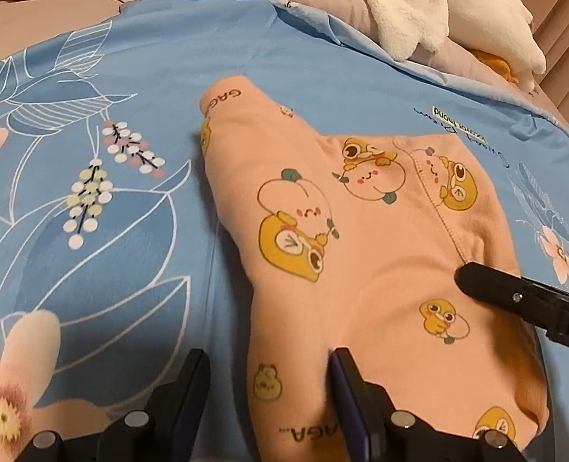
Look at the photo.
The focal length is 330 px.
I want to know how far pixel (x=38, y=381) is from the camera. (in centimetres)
9.2 centimetres.
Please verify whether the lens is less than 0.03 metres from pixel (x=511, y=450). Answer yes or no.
No.
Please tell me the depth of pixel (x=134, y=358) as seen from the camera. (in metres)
0.112 metres.
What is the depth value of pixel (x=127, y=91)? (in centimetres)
20.9 centimetres.
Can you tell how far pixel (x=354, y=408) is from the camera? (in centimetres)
7.9 centimetres.
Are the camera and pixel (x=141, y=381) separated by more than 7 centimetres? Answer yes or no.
Yes.
